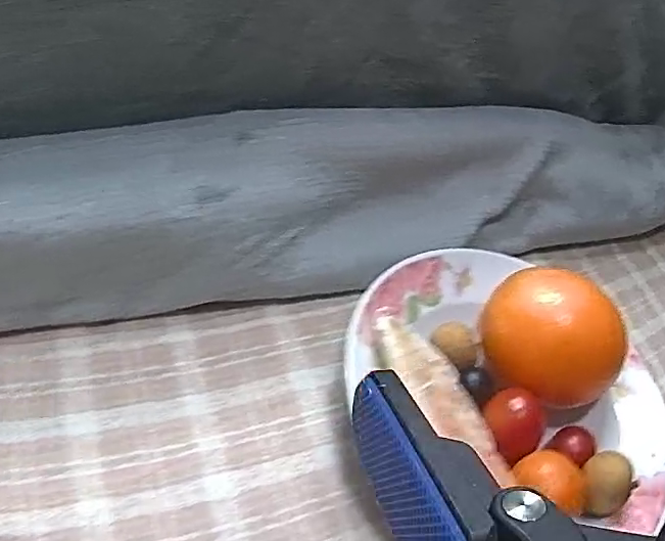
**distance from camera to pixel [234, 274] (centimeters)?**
About 27.8 cm from the camera.

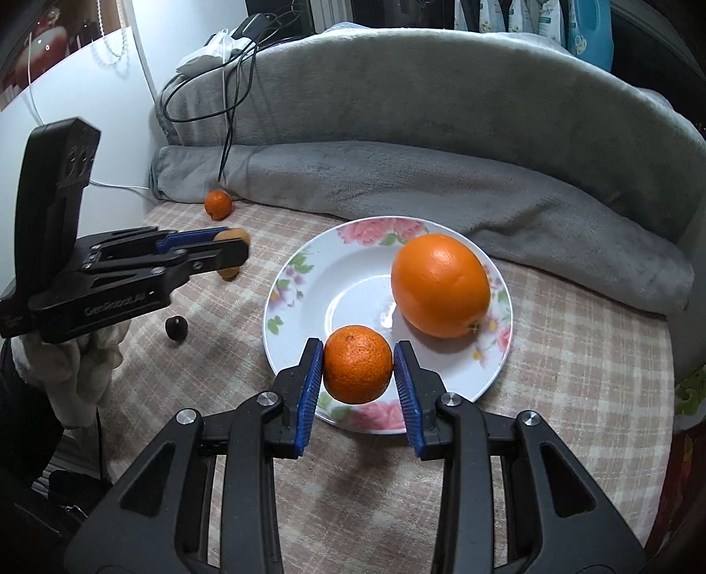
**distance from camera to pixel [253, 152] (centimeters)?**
About 31.2 cm from the camera.

